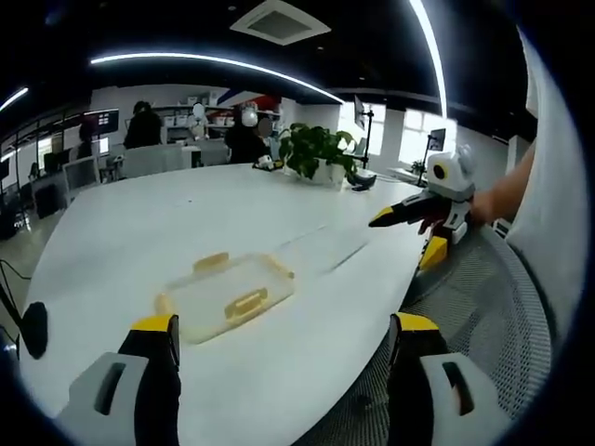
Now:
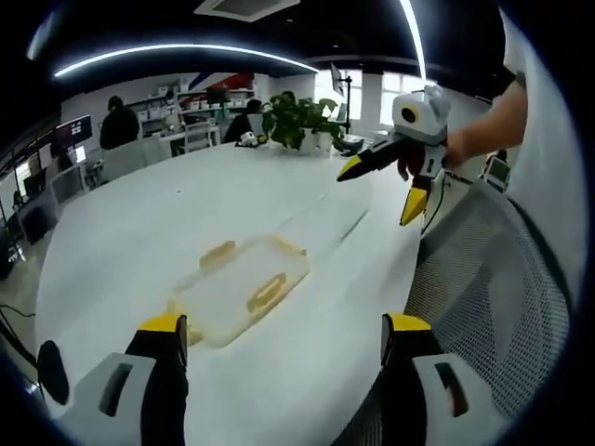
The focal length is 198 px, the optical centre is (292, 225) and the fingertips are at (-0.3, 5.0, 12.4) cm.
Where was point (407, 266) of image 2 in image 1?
[395, 301]
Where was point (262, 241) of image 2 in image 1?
[255, 258]
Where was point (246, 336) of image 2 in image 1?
[222, 339]
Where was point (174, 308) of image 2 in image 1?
[162, 302]
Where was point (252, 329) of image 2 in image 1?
[228, 333]
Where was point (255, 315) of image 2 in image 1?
[232, 322]
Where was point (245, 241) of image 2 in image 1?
[240, 256]
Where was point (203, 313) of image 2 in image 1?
[187, 311]
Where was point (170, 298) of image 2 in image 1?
[160, 293]
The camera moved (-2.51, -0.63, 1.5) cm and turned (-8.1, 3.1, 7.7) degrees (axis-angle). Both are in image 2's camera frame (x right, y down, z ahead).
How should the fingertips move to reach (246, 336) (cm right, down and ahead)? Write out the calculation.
In image 1: (222, 339)
Lens distortion: too large to triangulate
Depth by eye ≈ 17.9 cm
Right of the camera ≈ -4.7 cm
Down from the camera ≈ 11.7 cm
Offset = (right, down, depth) − fingertips = (-4.7, 11.7, 17.9) − (-0.3, 5.0, 12.4) = (-4.4, 6.7, 5.5) cm
Between the fingers? no
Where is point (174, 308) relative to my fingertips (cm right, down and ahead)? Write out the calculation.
In image 1: (162, 302)
Lens distortion: too large to triangulate
Depth by eye ≈ 19.6 cm
Right of the camera ≈ -14.5 cm
Down from the camera ≈ 10.2 cm
Offset = (right, down, depth) − fingertips = (-14.5, 10.2, 19.6) − (-0.3, 5.0, 12.4) = (-14.2, 5.2, 7.2) cm
Between the fingers? no
